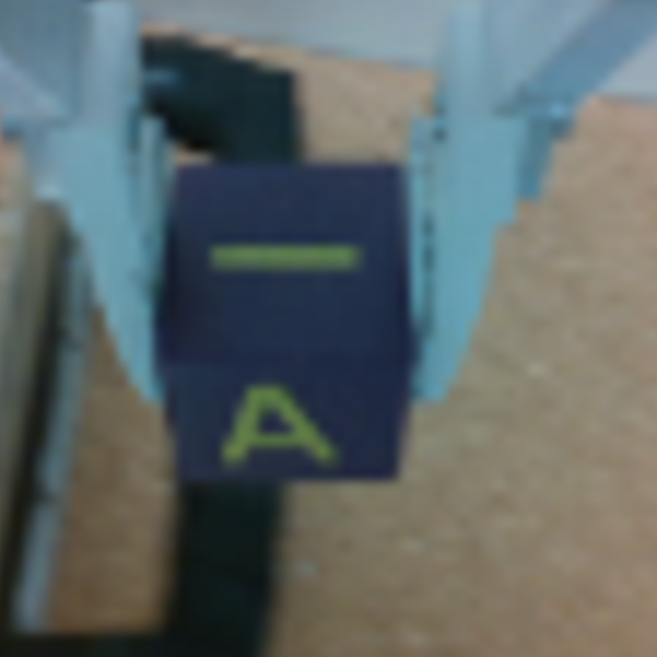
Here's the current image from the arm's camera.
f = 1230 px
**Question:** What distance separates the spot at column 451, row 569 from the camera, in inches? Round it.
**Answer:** 19

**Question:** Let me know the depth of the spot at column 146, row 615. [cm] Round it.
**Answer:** 45

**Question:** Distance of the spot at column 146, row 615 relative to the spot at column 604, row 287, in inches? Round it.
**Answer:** 10

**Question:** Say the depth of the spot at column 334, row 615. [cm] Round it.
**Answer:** 46

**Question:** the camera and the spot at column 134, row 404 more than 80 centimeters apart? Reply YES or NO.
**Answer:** NO.

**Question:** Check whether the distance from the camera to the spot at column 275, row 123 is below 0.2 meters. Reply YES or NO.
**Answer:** NO.

